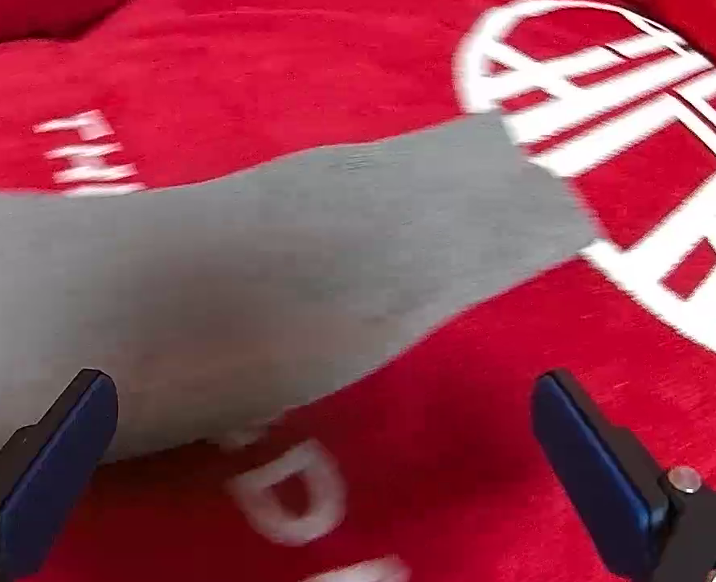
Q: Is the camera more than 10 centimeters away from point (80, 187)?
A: yes
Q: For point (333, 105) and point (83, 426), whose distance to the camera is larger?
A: Point (333, 105), it's more distant.
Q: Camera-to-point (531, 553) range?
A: About 13.5 centimeters from the camera.
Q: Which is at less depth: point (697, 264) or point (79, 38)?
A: It's point (697, 264).
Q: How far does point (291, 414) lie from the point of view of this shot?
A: Point (291, 414) sits about 15.5 centimeters away.
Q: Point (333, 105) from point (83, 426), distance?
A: It's about 18.3 centimeters.
